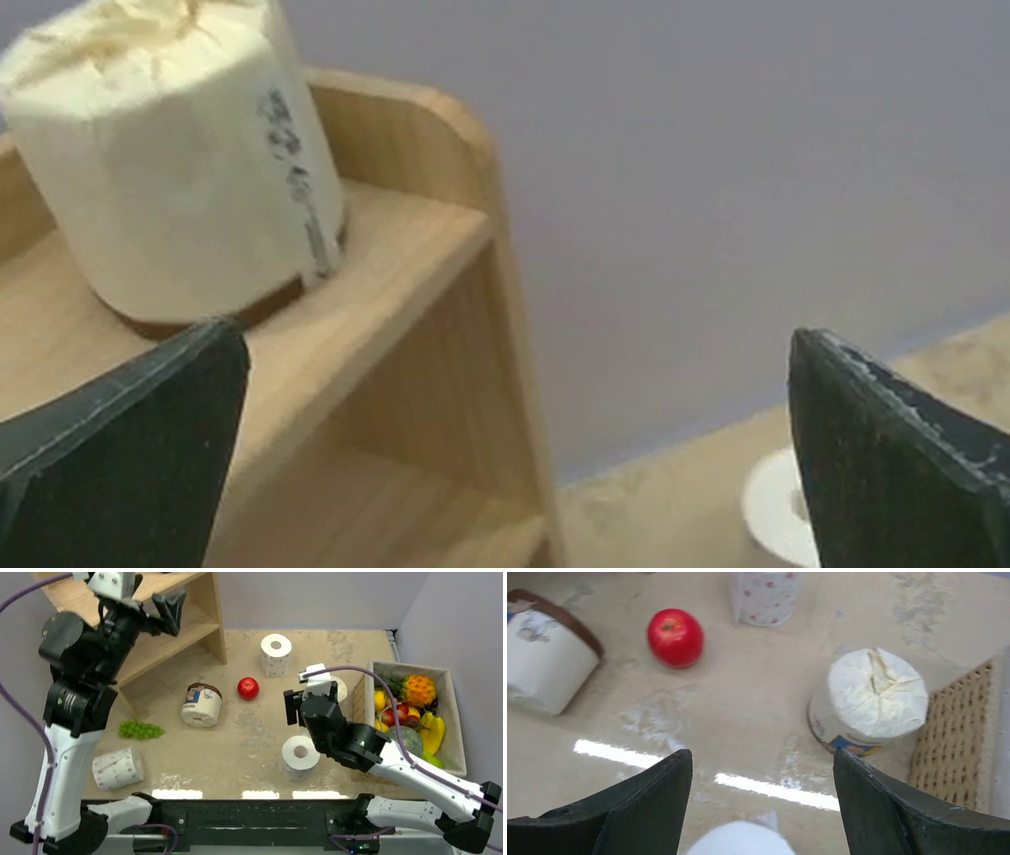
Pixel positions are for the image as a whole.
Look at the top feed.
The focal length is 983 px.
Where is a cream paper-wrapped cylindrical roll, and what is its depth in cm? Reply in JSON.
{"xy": [177, 142], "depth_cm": 33.7}
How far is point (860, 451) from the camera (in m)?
0.113
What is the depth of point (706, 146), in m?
0.742
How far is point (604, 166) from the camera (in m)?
0.716
